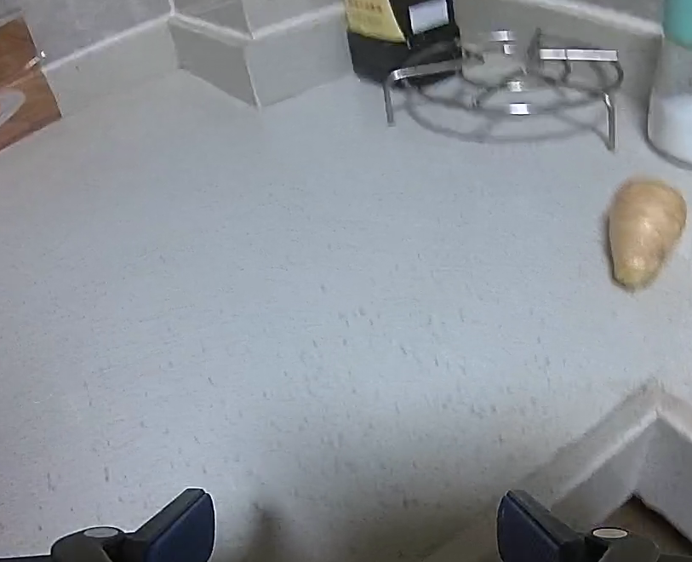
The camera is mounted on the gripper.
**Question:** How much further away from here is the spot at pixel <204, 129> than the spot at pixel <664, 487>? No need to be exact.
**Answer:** About 11 inches.

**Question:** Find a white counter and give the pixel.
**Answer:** <263, 300>

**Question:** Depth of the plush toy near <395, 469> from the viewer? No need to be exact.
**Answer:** I don't see any plush toy in this image.

